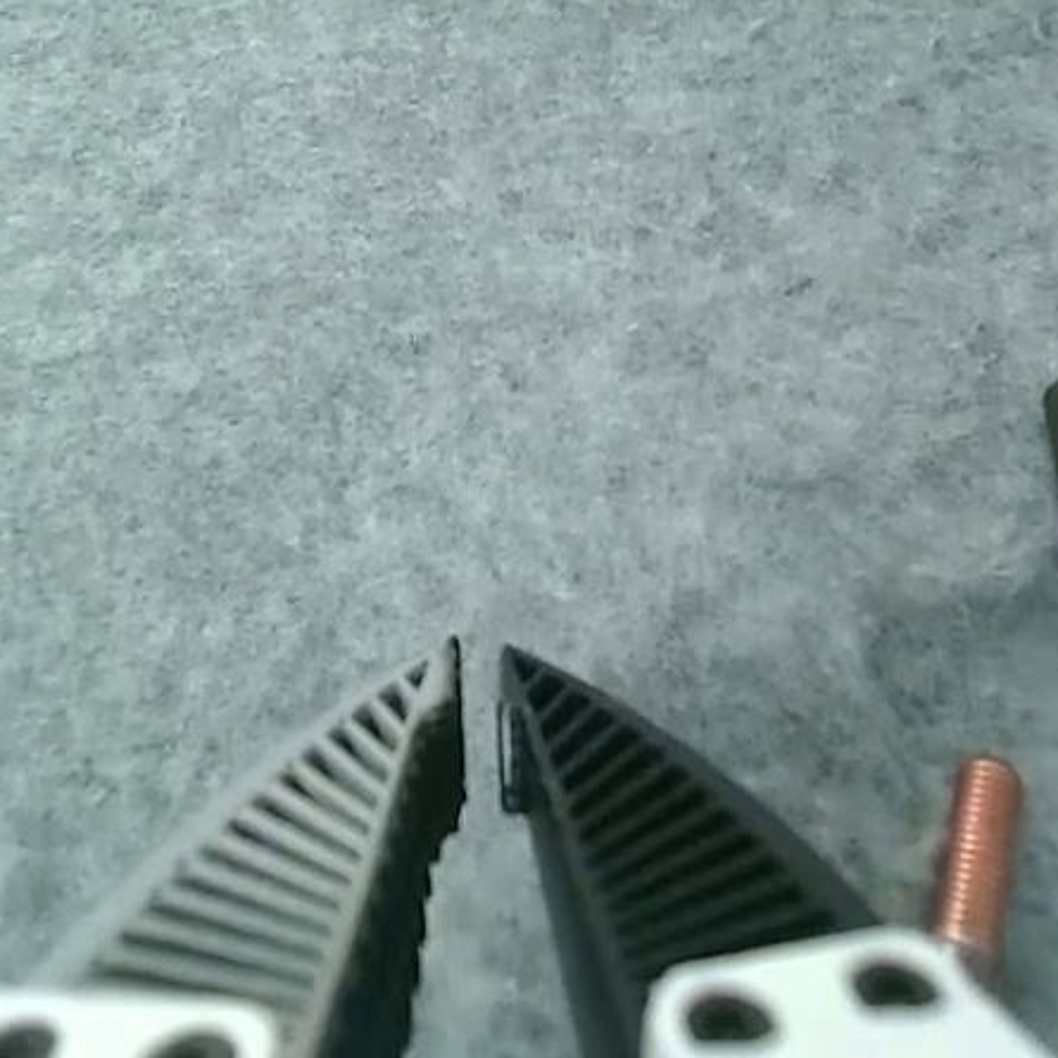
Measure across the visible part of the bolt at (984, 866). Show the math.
Actual size: about 1.0 cm
Opposite edges: (941, 859), (1013, 872)
Size in pixels = sqrt((1013 - 941)^2 + (872 - 859)^2) = 73 px
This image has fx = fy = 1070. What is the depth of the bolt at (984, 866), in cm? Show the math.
Depth = focal length * actual size / size in pixels = 1070 * 1.0 / 73 = 14.7 cm
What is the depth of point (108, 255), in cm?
24.0
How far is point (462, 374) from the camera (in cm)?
21.7
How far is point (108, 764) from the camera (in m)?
0.185
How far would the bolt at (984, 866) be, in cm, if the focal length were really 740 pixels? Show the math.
Depth = focal length * actual size / size in pixels = 740 * 1.0 / 73 = 10.1 cm
